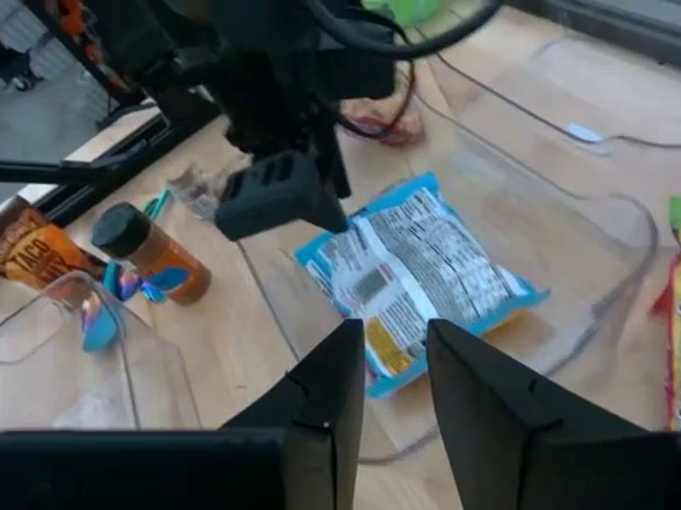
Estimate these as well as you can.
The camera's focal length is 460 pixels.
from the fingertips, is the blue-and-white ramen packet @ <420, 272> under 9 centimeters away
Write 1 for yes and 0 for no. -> 0
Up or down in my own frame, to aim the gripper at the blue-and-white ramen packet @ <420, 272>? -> down
